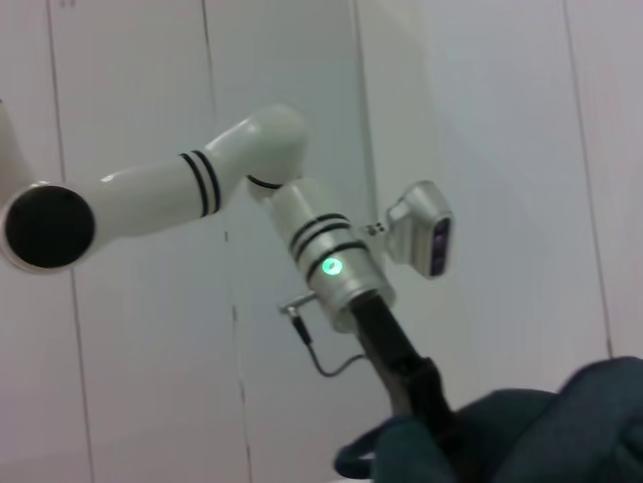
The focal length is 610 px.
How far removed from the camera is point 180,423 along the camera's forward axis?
56.73 inches

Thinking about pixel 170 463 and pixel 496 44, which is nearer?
pixel 496 44

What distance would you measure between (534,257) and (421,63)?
16.50 inches

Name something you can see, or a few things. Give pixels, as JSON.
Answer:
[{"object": "silver cylinder", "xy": [337, 270]}]

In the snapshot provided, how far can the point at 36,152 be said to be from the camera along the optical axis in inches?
55.71

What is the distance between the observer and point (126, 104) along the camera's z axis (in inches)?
56.07

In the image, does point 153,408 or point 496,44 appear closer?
point 496,44

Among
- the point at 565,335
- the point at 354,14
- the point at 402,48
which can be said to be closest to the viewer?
the point at 565,335

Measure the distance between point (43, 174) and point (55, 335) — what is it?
1.222 ft

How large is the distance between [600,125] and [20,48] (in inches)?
50.63

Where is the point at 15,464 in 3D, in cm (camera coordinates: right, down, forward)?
(-71.9, 50.6, 140.8)

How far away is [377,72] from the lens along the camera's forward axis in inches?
49.04

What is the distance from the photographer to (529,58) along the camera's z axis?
30.16 inches

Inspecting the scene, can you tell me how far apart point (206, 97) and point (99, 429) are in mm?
812

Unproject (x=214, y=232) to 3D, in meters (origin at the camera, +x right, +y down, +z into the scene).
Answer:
(-0.271, -0.027, 1.446)

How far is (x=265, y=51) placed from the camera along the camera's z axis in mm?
1430

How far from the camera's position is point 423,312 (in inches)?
46.87

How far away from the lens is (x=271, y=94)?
1.438 m
